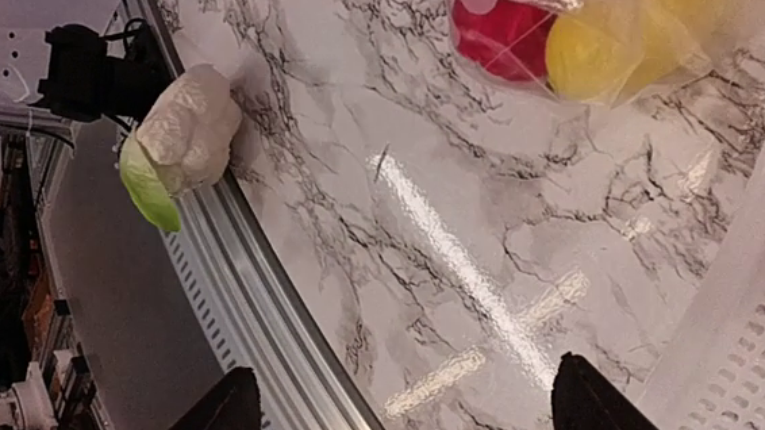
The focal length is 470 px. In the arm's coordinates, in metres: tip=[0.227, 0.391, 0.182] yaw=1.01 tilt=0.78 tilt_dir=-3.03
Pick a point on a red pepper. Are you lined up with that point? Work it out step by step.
Red pepper: at (496, 38)
Going straight down, the gripper lands at: (563, 283)
Offset right in the image ~ -0.016 m
Offset up in the image ~ 0.123 m
Image right, in the arm's axes = (cos(yaw), sin(yaw)) = (cos(1.01), sin(1.01)) = (0.532, 0.847)
Image up, in the arm's axes = (-sin(yaw), cos(yaw)) = (-0.847, 0.532)
Move = offset right * image right + offset up * image up = -0.016 * (0.532, 0.847) + 0.123 * (-0.847, 0.532) = (-0.113, 0.052) m
Goal = tip + move = (0.227, 0.391) + (-0.113, 0.052) = (0.114, 0.443) m
Distance to move = sqrt((-0.113)**2 + 0.052**2) = 0.124 m
Lined up (within 0.02 m)? 0.124 >= 0.02, so no
